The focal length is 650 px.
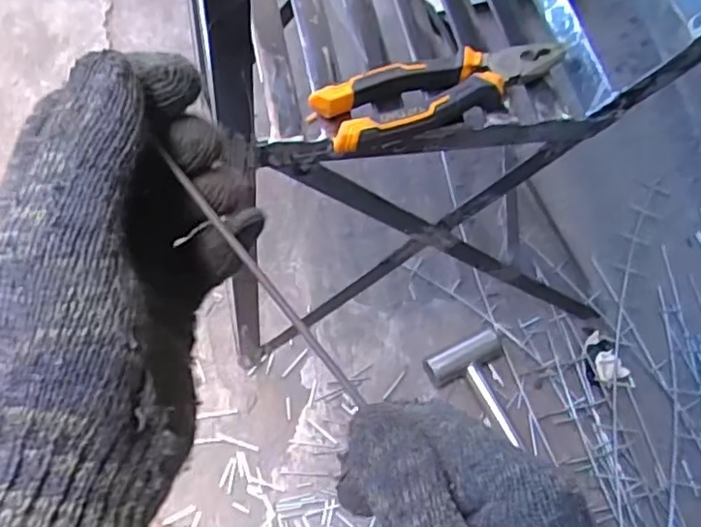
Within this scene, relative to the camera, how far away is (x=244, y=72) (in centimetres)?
36.6

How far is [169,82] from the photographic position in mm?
210

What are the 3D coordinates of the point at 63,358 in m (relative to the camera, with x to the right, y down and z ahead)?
(-0.075, 0.025, 0.170)

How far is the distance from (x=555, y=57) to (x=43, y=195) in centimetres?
40.6

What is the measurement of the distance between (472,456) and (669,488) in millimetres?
646

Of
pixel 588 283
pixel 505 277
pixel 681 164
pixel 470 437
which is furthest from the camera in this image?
pixel 681 164

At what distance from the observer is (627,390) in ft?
2.674

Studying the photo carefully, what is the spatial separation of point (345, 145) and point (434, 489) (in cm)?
24.8

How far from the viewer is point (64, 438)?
0.172 m

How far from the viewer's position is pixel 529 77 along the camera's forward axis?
0.474 meters

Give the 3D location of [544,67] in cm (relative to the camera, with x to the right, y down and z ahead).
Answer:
(14.3, -14.4, 47.6)

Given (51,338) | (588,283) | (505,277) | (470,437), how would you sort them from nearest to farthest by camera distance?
(51,338), (470,437), (505,277), (588,283)

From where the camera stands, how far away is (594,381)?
2.630 ft

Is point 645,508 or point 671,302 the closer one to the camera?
point 645,508

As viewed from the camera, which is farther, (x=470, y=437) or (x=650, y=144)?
(x=650, y=144)

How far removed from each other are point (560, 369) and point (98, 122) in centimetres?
72.9

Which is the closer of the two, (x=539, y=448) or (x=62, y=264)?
(x=62, y=264)

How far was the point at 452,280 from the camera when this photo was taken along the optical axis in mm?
864

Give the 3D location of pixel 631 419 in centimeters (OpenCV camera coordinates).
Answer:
(34.4, 19.1, 79.1)

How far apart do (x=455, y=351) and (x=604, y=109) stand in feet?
1.292

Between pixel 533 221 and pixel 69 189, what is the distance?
0.764 m

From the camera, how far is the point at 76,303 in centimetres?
17.2

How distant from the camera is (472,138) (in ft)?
1.530
